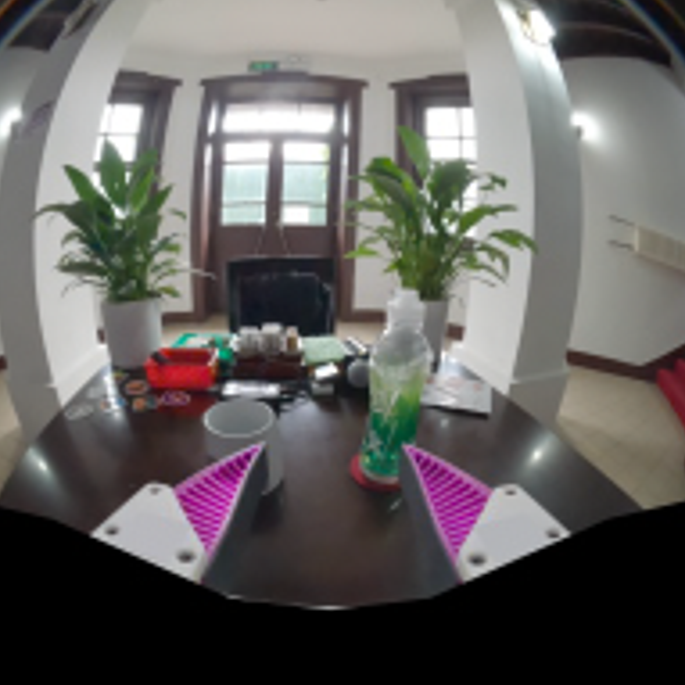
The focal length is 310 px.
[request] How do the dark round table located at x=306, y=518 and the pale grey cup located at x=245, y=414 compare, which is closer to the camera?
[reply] dark round table
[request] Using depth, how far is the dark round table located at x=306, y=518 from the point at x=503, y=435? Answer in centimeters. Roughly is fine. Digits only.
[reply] 34
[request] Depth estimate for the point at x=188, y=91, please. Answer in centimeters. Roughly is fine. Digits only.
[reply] 237
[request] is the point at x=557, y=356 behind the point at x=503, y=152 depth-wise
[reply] yep
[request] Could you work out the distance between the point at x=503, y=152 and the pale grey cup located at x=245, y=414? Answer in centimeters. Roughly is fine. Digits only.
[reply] 149
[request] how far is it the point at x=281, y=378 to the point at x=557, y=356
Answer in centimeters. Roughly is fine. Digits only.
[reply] 138
